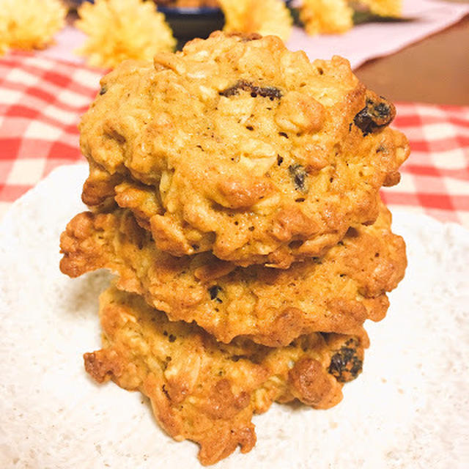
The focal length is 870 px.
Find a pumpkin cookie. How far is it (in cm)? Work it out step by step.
Position in the image: (240, 150)
Edges: (82, 137), (401, 161)
Span in the image = sqrt((401 - 82)^2 + (161 - 137)^2) = 320 px
True span: about 6.0 cm
Distance from the camera = focal length * true span / span in the image = 870 * 6.0 / 320 = 16.3 cm
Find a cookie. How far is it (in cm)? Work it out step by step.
Position in the image: (245, 289)
Edges: (63, 262), (391, 289)
Span in the image = sqrt((391 - 63)^2 + (289 - 262)^2) = 329 px
True span: about 6.6 cm
Distance from the camera = focal length * true span / span in the image = 870 * 6.6 / 329 = 17.5 cm
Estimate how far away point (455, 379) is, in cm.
19.2
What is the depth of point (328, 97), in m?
0.168
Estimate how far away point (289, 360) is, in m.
0.189
